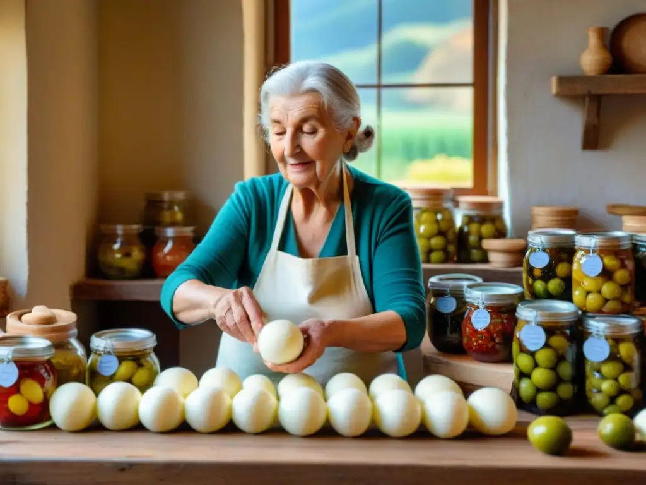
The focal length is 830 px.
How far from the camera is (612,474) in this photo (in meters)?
1.28

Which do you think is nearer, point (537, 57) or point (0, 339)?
point (0, 339)

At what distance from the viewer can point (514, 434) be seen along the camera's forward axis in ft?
4.80

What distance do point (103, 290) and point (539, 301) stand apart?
1.82 meters

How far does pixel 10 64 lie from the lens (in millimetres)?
2570

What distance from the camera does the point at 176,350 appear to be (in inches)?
133

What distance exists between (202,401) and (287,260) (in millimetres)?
684

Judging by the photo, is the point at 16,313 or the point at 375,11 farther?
the point at 375,11

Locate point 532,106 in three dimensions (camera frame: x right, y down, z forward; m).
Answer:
(0.82, -0.53, 3.27)

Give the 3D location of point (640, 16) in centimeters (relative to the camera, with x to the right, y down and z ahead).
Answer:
(120, -86, 315)

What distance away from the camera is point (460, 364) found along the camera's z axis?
6.61ft

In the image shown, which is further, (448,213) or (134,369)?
(448,213)

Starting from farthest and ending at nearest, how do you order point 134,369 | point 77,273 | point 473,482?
point 77,273 > point 134,369 > point 473,482

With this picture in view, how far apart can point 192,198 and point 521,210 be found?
1315mm

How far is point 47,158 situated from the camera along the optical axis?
8.98 feet

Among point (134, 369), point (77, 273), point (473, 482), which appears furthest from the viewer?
point (77, 273)

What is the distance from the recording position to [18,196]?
262cm

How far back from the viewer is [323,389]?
5.66ft

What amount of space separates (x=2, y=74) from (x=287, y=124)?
3.91 feet

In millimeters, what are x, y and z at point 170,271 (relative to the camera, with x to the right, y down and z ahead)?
(-575, 108, 3131)

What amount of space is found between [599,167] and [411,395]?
6.91 feet

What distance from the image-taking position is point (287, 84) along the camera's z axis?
73.5 inches

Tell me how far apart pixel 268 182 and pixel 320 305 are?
1.16 feet
